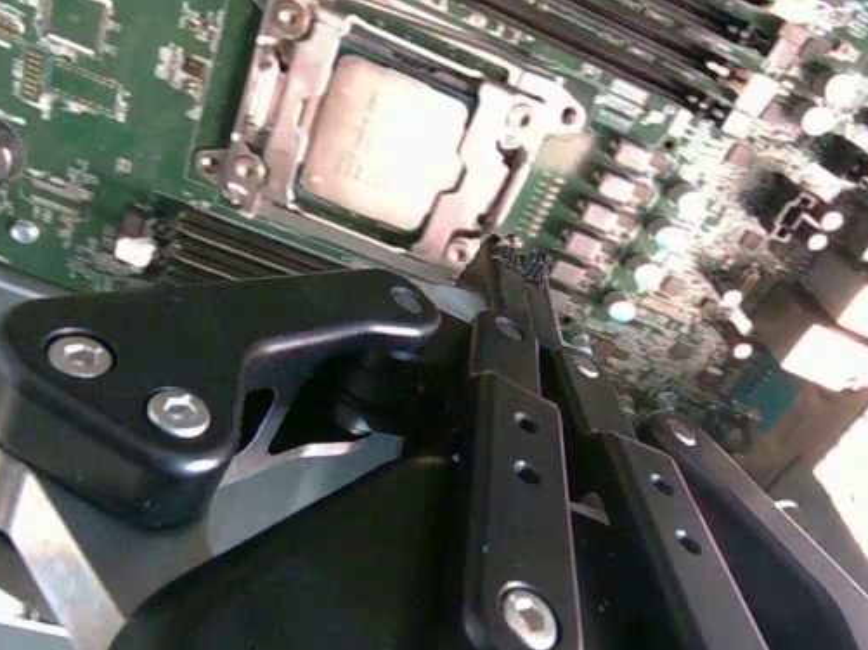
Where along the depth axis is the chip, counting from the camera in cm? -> 19.8cm.
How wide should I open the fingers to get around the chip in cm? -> 4.4cm.
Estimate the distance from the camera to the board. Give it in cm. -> 19.6cm.
